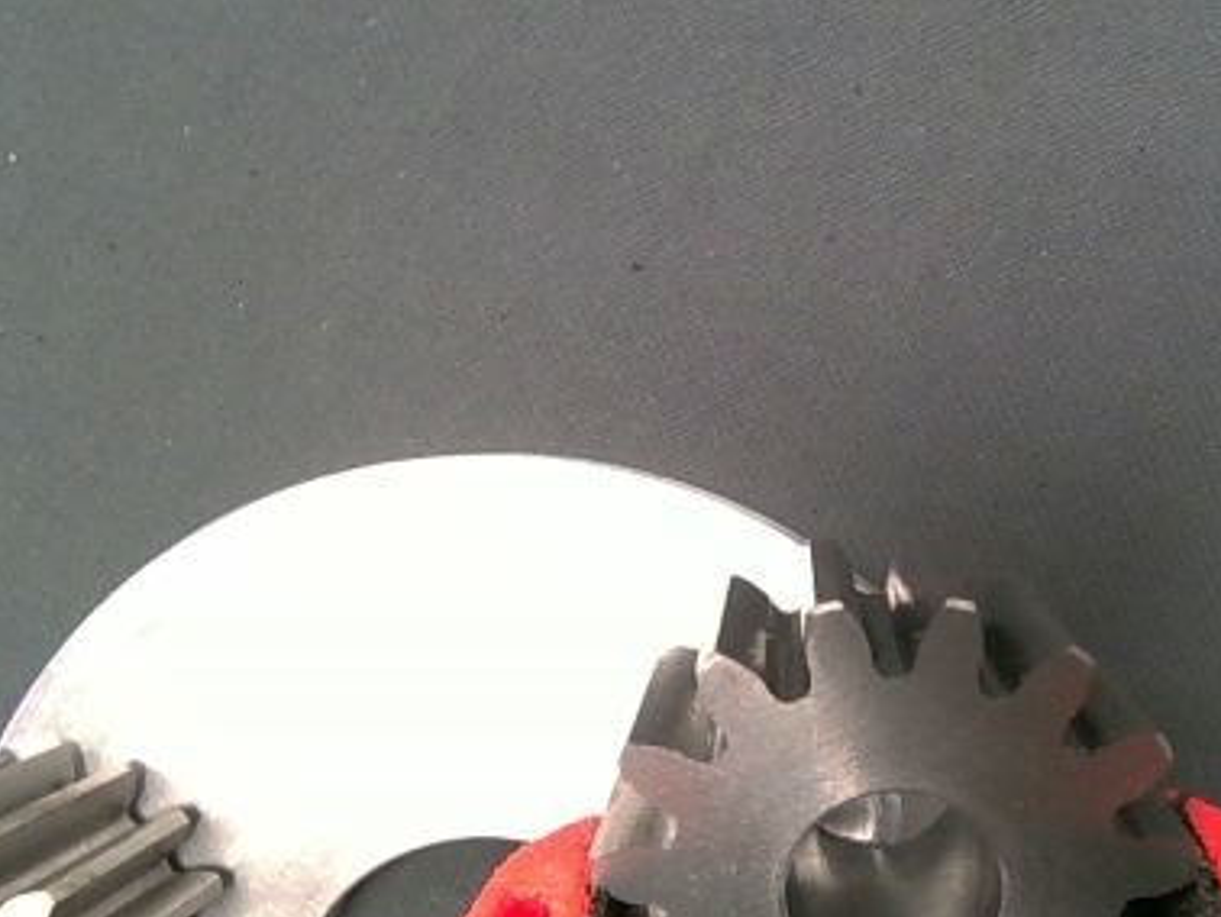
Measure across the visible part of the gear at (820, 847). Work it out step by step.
Actual size ≈ 3.6 cm
Opposite edges: (610, 804), (1119, 909)
Size in pixels = √((1119 − 610)² + (909 − 804)²) = 520 px
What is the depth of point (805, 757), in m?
0.08
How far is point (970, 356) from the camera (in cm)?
14.1
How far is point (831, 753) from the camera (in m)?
0.08
